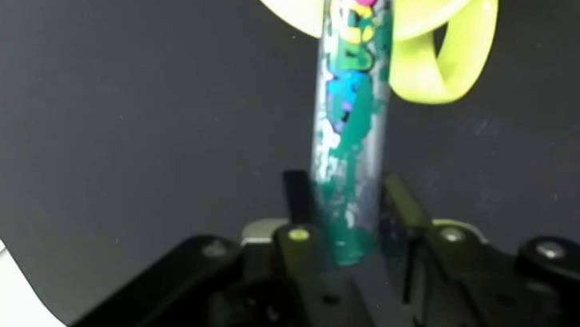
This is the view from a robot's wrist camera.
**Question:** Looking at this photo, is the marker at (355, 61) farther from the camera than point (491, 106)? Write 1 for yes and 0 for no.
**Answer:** 0

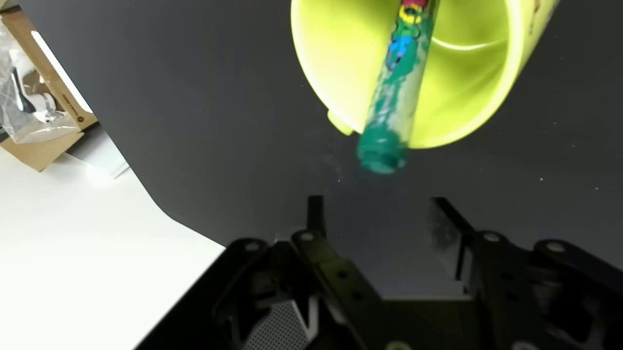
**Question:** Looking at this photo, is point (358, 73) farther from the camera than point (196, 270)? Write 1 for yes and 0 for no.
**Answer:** 0

